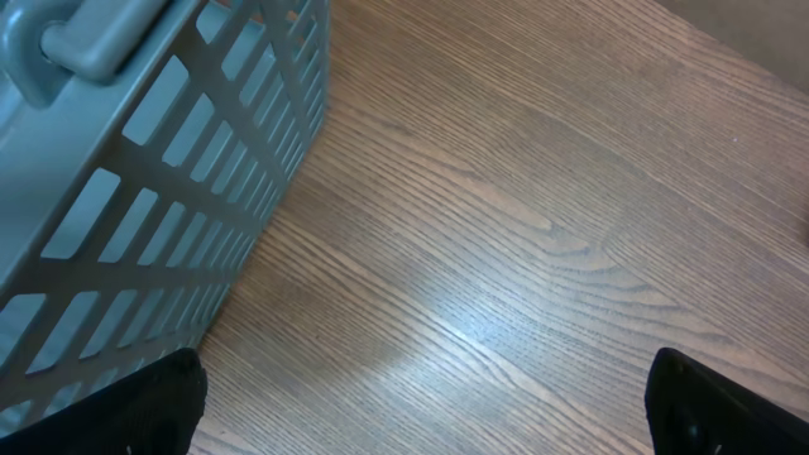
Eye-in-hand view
Do we move right or left to line up with the grey slatted basket seen at <149, 163>?
(1) right
(2) left

(2)

How far ahead of the fingertips is the grey slatted basket seen at <149, 163>, measured along the gripper's pointing direction?
(1) 0.023 m
(2) 0.039 m

(2)

